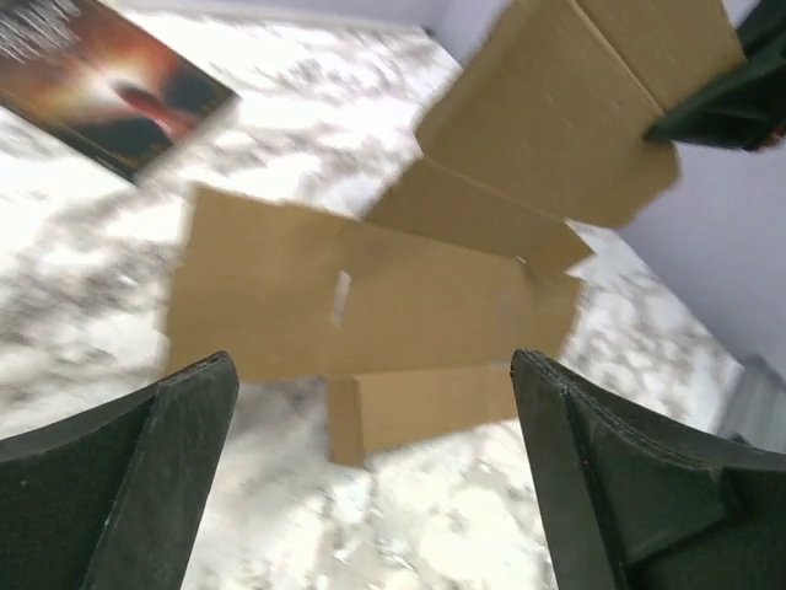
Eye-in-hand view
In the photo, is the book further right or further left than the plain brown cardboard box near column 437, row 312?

left

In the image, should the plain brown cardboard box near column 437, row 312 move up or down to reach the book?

up

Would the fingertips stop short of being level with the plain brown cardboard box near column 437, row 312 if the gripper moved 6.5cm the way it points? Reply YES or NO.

YES

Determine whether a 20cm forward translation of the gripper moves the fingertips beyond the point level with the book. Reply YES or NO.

NO

